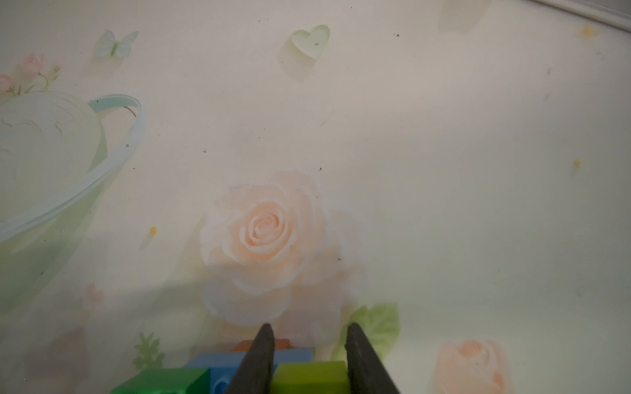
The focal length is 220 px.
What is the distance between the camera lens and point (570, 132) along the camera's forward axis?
5.92 inches

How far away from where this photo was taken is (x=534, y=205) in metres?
0.142

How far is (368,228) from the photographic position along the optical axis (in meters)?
0.151

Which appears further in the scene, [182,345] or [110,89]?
[110,89]

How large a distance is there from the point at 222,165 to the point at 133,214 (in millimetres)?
79

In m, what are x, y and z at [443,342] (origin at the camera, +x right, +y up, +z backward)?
(0.079, -0.076, -0.131)

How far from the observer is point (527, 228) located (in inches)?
5.51

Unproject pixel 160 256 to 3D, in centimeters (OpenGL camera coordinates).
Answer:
(-11.0, -3.5, -16.4)

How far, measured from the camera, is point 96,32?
0.229m

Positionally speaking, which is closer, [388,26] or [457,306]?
[457,306]

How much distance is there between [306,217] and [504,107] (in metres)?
0.162

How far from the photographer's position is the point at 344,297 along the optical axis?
143 millimetres

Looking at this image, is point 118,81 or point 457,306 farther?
point 118,81

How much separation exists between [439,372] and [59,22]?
456mm

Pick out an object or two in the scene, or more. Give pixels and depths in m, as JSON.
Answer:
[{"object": "lime brick", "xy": [309, 375], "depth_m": 0.078}]

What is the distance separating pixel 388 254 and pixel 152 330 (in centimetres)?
16.8

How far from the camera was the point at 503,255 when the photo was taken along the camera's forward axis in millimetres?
138

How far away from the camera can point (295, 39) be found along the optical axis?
0.645 feet
